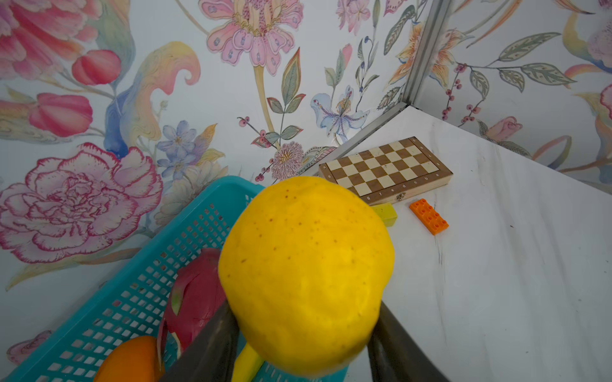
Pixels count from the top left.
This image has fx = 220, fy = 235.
straight-line distance the yellow block at x=387, y=211 to the fruit at x=307, y=259: 344 millimeters.
width of the fruit at x=307, y=259 in scene: 60 millimeters.
camera proximity the fruit at x=307, y=259 vs the yellow block at x=387, y=211: The fruit.
the teal basket at x=122, y=313 distance from viewpoint: 256 millimeters.
